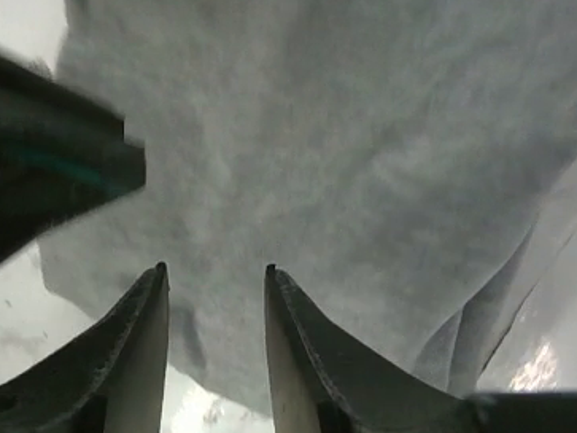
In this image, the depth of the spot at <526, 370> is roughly 23.8 cm.
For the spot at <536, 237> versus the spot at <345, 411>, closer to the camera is the spot at <345, 411>.
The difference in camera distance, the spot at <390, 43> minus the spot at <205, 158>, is -3.9 cm.
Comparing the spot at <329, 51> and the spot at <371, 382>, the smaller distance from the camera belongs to the spot at <371, 382>.
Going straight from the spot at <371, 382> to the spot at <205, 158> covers 16.0 cm.
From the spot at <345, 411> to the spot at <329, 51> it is 14.9 cm.
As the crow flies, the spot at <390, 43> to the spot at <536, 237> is 8.7 cm.
